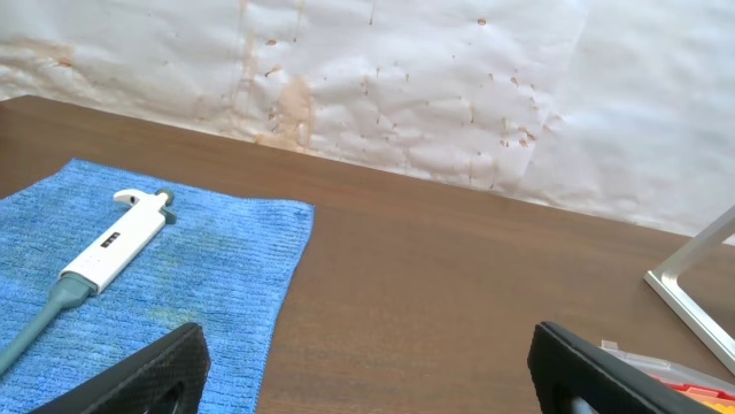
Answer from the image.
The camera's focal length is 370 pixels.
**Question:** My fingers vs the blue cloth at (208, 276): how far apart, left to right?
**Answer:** The side offset from the fingertips to the blue cloth at (208, 276) works out to 150 millimeters left.

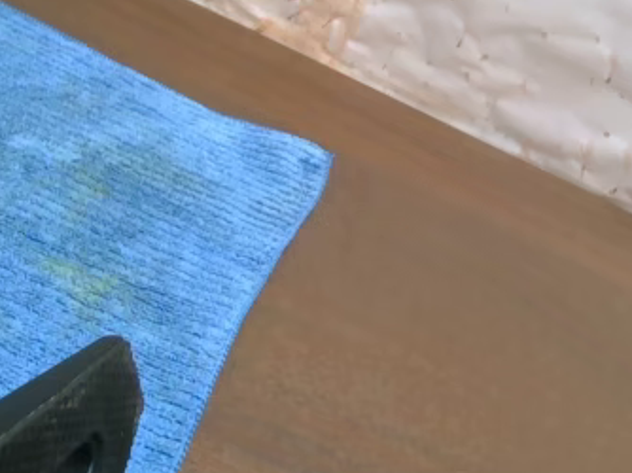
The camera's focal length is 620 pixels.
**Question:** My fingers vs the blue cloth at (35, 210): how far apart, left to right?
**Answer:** The side offset from the fingertips to the blue cloth at (35, 210) works out to 190 millimeters left.

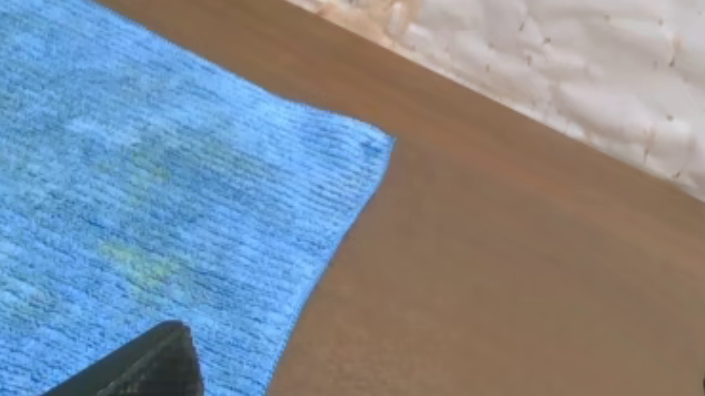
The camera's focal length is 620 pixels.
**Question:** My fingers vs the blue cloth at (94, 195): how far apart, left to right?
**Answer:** The side offset from the fingertips to the blue cloth at (94, 195) works out to 190 millimeters left.

